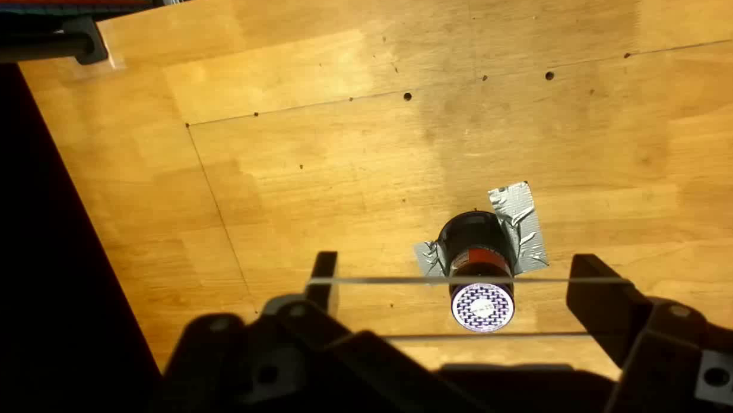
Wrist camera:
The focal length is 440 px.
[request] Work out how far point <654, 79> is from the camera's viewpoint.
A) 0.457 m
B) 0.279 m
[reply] A
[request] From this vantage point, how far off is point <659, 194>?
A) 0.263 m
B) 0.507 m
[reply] B
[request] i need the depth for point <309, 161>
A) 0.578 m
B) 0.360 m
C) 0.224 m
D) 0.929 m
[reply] A
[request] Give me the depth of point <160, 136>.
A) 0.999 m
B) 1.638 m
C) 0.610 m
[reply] C
